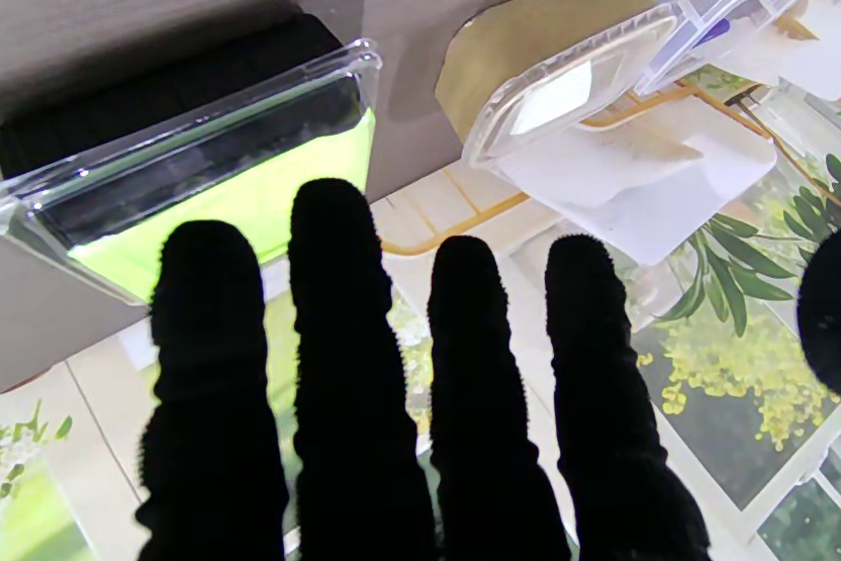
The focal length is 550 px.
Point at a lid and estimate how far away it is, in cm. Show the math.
Pixel: (220, 164)
Endpoints: (45, 257), (373, 128)
Apparent size = √((373 - 45)² + (257 - 128)²) = 352 px
True size ≈ 13.3 cm
Depth = focal length · true size / apparent size = 550 · 13.3 / 352 = 20.8 cm
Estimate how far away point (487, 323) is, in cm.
12.4
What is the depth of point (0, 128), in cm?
19.5
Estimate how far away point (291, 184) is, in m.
0.245
